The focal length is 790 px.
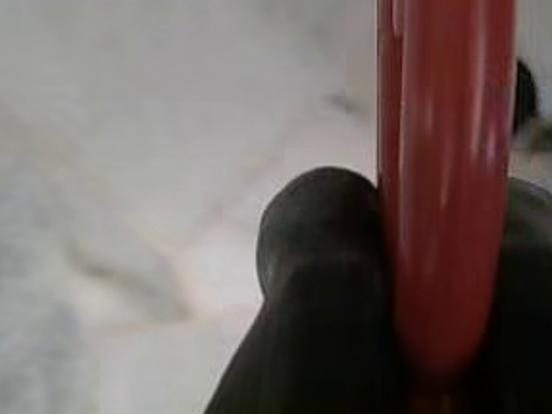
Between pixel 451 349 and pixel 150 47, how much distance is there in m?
0.615

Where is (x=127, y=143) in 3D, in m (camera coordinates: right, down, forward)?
(-0.123, -0.054, 0.672)

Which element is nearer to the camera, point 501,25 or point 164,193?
point 501,25

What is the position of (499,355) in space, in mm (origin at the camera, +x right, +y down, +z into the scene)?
(17, 11, 60)

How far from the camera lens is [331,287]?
0.065 meters

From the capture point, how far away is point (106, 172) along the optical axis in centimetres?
68.1

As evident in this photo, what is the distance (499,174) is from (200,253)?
63.2cm

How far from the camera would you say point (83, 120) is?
0.674 meters

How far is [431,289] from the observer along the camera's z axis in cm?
6.2

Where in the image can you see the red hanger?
[445, 43]

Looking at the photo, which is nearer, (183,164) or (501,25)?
(501,25)

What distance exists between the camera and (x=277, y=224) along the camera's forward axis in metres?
0.081

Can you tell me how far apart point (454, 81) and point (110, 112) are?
633 millimetres

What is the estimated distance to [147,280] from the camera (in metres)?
0.698

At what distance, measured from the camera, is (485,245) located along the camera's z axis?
0.200 feet

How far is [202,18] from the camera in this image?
0.638 metres
